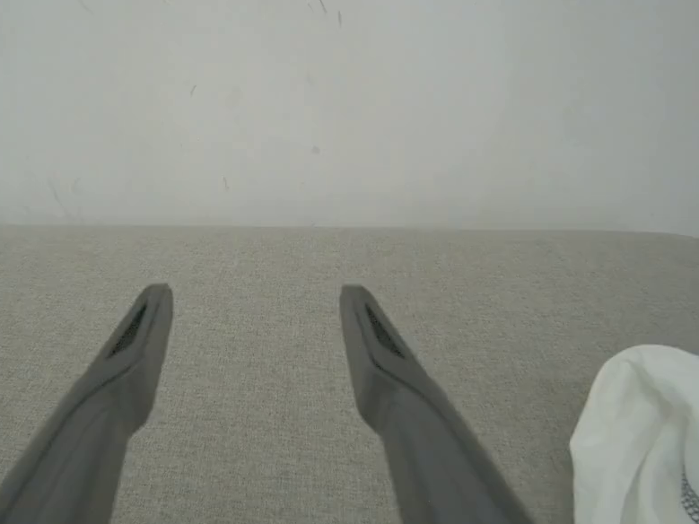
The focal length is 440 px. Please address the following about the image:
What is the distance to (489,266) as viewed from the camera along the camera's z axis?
420 millimetres

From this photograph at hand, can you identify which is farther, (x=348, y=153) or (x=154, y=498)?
(x=348, y=153)

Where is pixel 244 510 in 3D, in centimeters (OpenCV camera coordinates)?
(-5.1, 12.1, 21.3)

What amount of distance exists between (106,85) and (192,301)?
36.3 cm

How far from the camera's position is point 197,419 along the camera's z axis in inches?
9.76

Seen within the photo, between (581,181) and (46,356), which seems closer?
(46,356)

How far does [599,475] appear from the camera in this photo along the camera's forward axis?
0.230m

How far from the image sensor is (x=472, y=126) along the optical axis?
0.572m

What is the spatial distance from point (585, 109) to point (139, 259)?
0.533 m

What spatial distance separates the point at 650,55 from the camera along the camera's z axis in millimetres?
538

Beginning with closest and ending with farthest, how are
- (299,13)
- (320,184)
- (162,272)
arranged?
(162,272)
(299,13)
(320,184)

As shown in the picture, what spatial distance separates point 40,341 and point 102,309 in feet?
0.163

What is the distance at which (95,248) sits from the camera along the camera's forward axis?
39.4 centimetres

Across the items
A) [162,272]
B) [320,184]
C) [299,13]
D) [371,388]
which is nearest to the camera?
[371,388]

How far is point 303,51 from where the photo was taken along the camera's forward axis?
1.664 feet

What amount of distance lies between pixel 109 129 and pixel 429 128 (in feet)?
1.372

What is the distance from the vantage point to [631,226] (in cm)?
66.0

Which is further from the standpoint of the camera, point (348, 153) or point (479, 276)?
point (348, 153)

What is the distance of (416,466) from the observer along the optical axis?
67 millimetres

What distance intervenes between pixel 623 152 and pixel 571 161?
59 mm

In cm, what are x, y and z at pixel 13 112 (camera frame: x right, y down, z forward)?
(-45.6, -20.5, 51.8)

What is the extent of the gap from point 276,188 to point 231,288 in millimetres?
279

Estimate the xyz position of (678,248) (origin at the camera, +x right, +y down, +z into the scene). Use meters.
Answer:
(0.318, -0.015, 0.494)
